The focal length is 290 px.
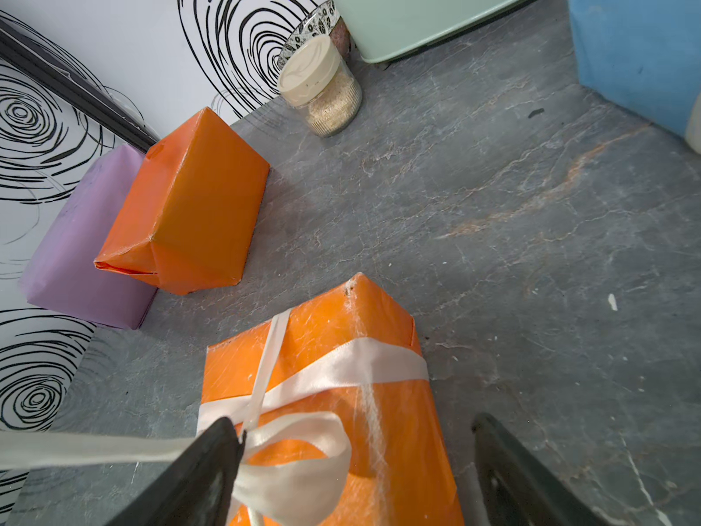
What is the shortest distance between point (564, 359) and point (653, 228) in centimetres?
8.4

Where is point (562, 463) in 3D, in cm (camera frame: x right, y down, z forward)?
(10.6, 9.3, 14.6)

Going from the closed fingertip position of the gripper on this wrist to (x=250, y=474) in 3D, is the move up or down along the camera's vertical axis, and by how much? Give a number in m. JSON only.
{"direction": "down", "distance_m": 0.024}

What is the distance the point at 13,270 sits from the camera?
546mm

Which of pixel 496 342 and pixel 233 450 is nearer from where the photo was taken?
pixel 233 450

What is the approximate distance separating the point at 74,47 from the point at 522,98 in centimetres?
81.9

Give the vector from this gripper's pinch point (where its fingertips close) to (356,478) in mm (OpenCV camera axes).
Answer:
(1, 32, 25)

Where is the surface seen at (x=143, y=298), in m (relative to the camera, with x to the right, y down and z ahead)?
(-0.327, 0.053, 0.468)

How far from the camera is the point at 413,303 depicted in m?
0.22

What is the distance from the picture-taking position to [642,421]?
13.6cm

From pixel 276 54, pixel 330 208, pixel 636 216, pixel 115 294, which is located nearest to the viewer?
pixel 636 216

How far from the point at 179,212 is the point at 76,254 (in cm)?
21.7

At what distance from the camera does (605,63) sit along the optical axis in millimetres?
180

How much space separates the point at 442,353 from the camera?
19.8cm

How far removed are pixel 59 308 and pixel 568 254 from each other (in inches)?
22.35

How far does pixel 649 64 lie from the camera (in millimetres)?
156

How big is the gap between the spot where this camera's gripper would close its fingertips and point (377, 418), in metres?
0.04

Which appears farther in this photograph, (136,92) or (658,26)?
(136,92)

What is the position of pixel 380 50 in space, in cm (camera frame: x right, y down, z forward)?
(3.5, -22.9, 33.8)

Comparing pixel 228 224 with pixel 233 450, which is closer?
pixel 233 450

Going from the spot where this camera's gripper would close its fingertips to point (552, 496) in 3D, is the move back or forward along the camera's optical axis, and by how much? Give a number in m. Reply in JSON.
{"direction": "back", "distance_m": 0.034}

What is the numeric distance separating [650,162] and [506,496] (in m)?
0.20

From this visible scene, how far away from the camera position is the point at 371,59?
35.2 centimetres

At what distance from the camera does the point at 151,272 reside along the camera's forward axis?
1.144 ft

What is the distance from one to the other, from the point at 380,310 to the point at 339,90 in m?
0.27

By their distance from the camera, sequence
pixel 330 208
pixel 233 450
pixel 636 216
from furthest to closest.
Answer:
pixel 330 208 > pixel 636 216 > pixel 233 450

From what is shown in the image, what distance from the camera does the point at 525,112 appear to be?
0.23 m
